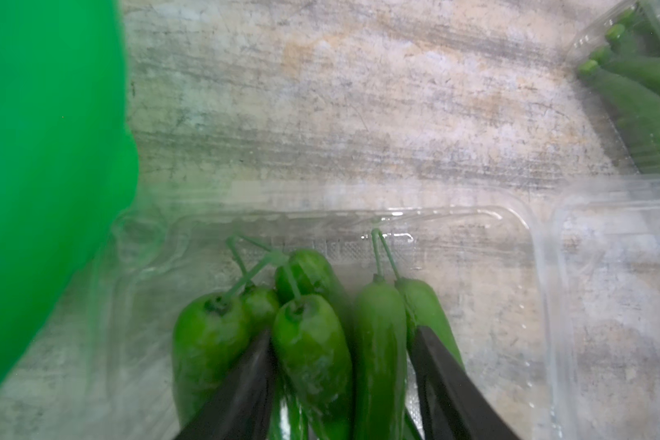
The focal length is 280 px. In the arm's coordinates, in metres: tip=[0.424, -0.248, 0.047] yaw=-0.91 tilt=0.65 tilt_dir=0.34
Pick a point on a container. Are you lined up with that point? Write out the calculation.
Container: pixel (657, 131)
Spot straight below the gripper: (347, 344)
Offset right in the image ≈ 0.168 m
Offset up in the image ≈ 0.085 m
Image right, in the arm's axes = (cos(yaw), sin(yaw)) = (cos(-0.91), sin(-0.91)) = (0.614, -0.790)
Image up, in the arm's axes = (-sin(yaw), cos(yaw)) = (0.790, 0.614)
Move = offset right * image right + offset up * image up = 0.168 * (0.614, -0.790) + 0.085 * (0.790, 0.614) = (0.170, -0.081) m
Goal = tip + move = (0.424, -0.248) + (0.170, -0.081) = (0.594, -0.329) m
Distance to move = sqrt(0.170^2 + (-0.081)^2) = 0.188 m
Lined up (within 0.02 m)? 0.188 >= 0.02, so no
